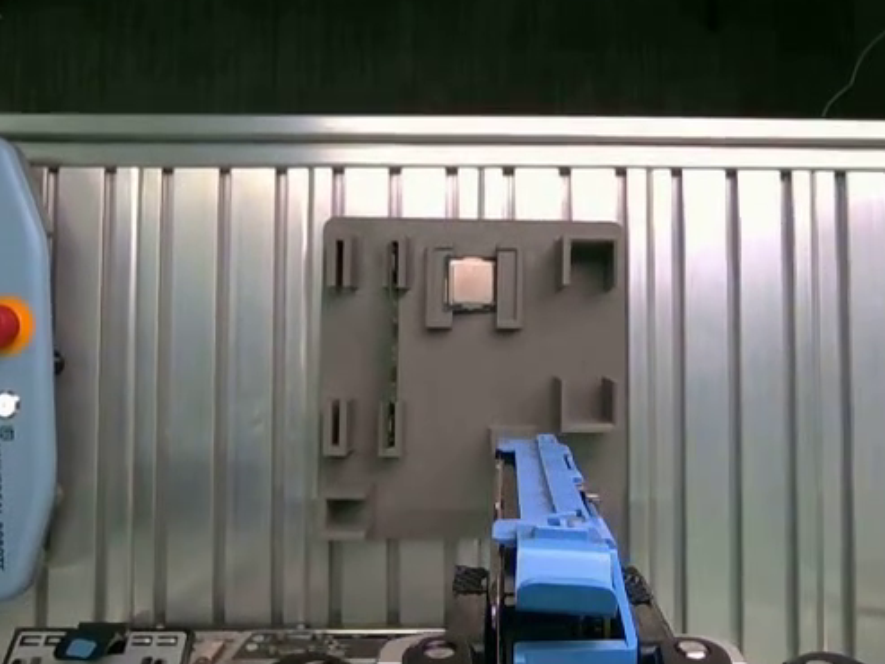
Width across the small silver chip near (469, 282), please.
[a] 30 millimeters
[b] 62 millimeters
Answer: [a] 30 millimeters
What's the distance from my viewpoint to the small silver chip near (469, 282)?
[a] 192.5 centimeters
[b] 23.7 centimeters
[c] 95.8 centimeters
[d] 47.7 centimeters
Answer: [d] 47.7 centimeters
